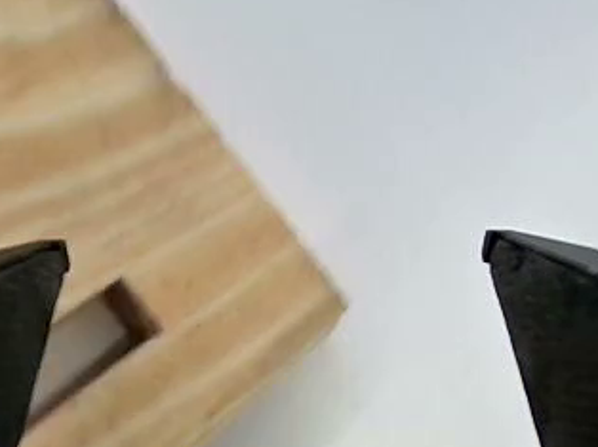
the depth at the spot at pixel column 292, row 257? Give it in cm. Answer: The camera is 12.9 cm from the spot at pixel column 292, row 257.
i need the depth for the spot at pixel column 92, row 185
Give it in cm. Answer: It's 12.4 cm away.
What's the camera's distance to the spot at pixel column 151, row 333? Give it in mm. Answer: 121 mm.
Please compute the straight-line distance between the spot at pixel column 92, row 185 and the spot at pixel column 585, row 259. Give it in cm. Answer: Roughly 9.6 cm.
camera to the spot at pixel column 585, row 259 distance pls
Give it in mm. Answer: 78 mm from the camera.
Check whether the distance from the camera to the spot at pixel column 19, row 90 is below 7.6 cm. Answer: Nope.
